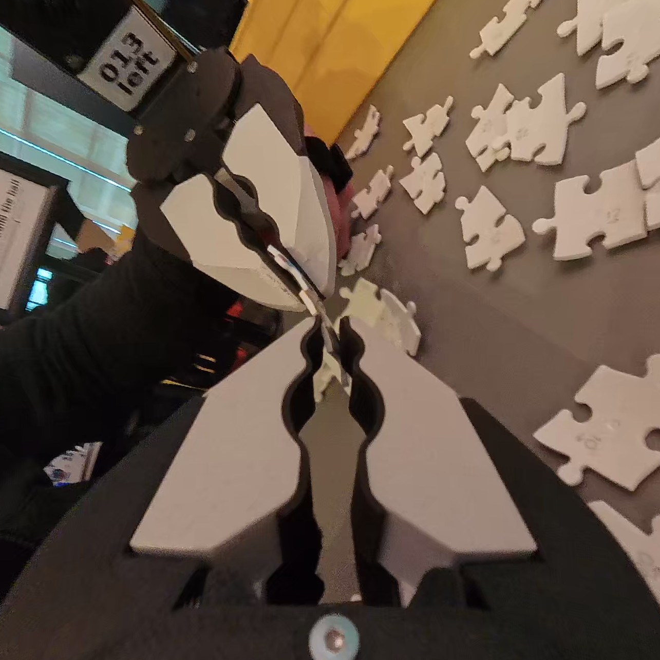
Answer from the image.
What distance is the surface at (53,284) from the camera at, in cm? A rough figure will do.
Roughly 121cm from the viewpoint.

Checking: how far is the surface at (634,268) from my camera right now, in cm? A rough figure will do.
12cm, roughly.

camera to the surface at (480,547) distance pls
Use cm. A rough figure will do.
The camera is 6cm from the surface at (480,547).

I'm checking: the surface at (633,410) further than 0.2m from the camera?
No.

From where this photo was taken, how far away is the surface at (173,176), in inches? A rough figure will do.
8in, roughly.

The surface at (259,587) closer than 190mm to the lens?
Yes.

